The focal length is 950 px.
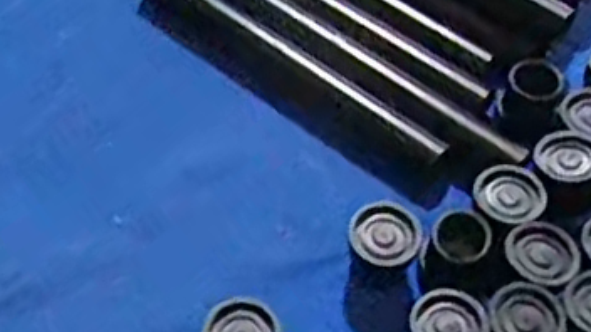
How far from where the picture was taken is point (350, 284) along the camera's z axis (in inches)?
18.93

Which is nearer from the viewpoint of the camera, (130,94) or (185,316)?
(185,316)

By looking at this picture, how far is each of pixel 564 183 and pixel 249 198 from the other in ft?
0.538

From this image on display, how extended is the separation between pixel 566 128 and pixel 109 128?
0.821ft

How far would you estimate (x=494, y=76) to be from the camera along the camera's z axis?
536 millimetres

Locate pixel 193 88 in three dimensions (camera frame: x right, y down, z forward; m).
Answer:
(-0.059, -0.046, 0.551)

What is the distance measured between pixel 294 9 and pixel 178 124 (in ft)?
0.334

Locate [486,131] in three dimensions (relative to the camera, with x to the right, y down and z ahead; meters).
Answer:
(0.103, -0.019, 0.514)

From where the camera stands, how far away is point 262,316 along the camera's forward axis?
0.438 meters

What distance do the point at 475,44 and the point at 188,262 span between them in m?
0.209

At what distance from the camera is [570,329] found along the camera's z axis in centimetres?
44.0

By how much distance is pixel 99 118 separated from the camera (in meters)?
0.540

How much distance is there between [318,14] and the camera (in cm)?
56.7

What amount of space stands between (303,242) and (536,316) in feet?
0.406

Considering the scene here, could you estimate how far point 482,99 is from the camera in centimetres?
53.0

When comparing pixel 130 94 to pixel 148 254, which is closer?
pixel 148 254

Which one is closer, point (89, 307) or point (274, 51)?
point (89, 307)

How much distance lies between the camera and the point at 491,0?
1.837ft

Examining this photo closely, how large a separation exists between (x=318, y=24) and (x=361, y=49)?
0.103 feet

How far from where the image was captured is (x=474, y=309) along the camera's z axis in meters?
0.442

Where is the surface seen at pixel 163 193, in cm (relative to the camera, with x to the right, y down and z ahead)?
(-7.2, 1.5, 51.5)
